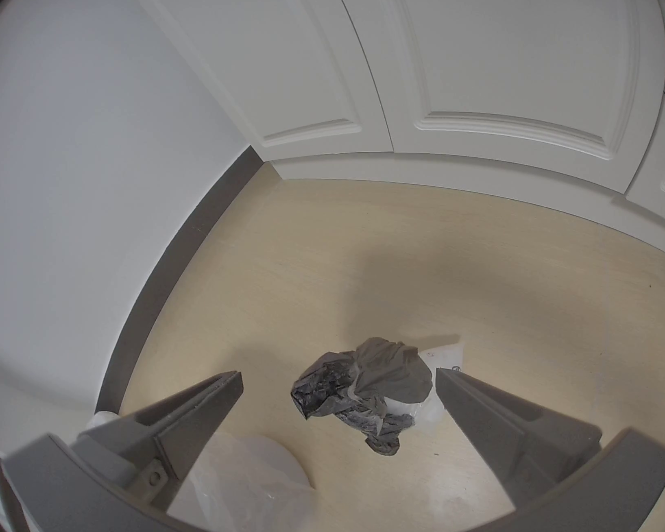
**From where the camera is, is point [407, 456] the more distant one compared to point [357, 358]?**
yes

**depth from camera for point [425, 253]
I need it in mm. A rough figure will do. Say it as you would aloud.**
three hundred twenty-six millimetres

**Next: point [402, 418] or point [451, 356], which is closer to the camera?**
point [402, 418]

